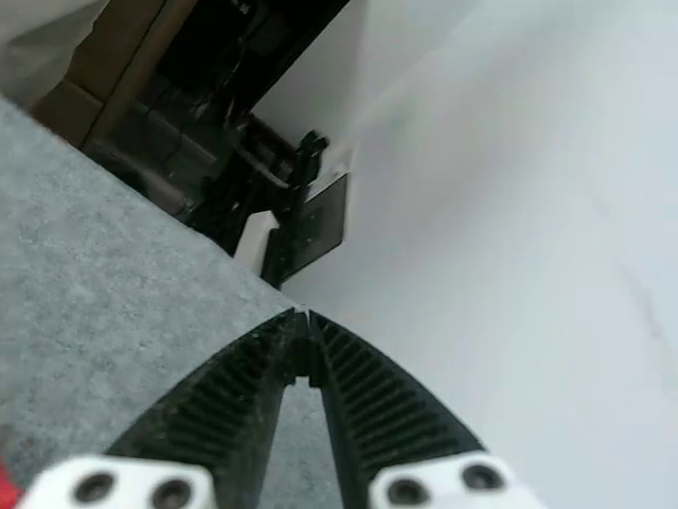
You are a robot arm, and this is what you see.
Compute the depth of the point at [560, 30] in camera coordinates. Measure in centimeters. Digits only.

74.4

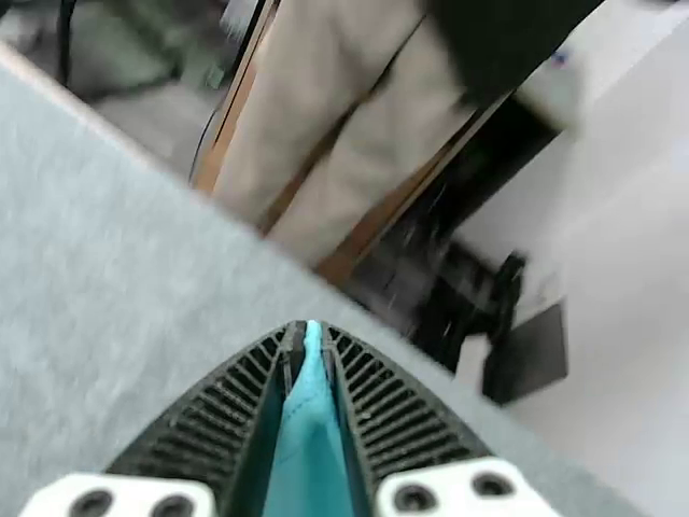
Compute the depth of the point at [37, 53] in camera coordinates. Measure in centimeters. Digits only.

152.2

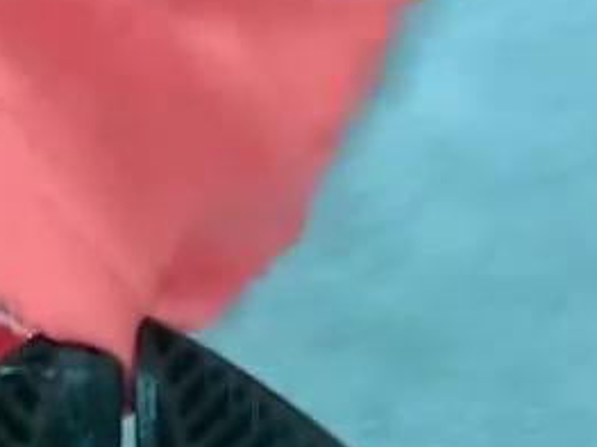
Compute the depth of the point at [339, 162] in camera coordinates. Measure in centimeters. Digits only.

26.1

